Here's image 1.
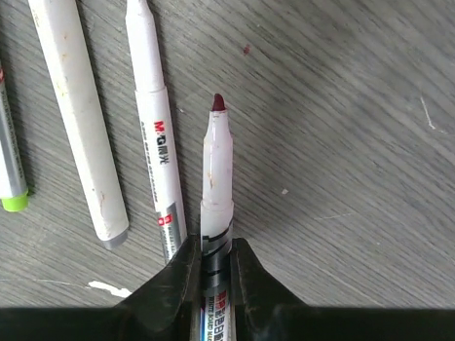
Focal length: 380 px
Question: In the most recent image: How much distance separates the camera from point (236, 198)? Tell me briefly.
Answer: It's roughly 5.7 in from the lens.

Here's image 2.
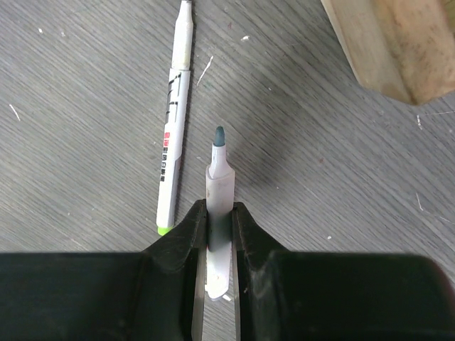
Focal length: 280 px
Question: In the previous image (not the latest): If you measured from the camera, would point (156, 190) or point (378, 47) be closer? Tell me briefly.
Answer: The nearer one is point (378, 47).

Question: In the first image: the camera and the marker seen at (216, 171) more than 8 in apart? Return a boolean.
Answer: false

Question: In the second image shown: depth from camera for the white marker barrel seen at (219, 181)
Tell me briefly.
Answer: 4.6 in, roughly.

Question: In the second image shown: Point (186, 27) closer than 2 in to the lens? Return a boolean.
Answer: false

